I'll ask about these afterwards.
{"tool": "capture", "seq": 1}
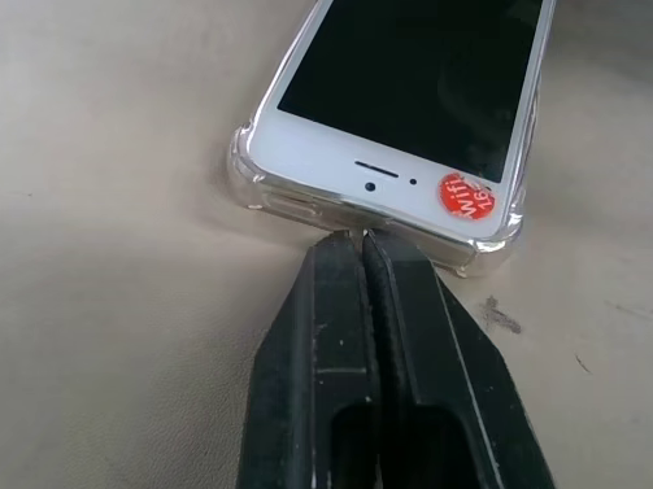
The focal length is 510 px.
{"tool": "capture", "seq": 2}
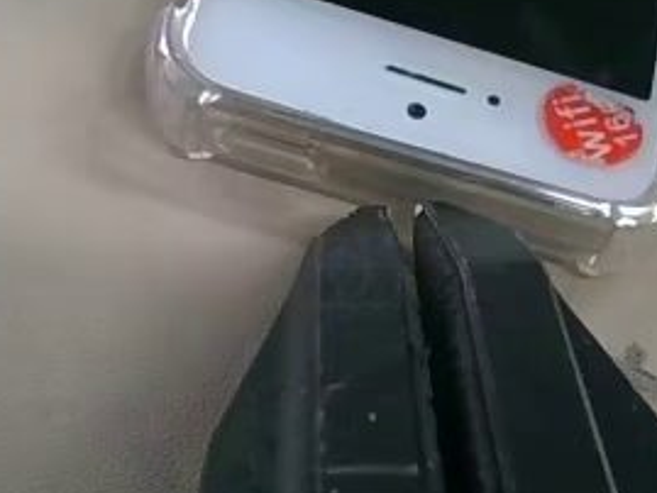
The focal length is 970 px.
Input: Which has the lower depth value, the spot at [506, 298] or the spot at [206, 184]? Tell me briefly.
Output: Looks like the spot at [506, 298].
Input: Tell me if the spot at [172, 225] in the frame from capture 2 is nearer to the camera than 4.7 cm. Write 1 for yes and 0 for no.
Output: 0
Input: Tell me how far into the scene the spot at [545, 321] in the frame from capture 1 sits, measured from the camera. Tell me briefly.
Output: It's roughly 10.5 cm from the lens.
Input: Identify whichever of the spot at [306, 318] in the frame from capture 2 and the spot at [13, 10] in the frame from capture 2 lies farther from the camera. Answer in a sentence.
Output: That would be the spot at [13, 10] in the frame from capture 2.
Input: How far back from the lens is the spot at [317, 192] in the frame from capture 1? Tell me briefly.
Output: I'd say 10.2 cm.
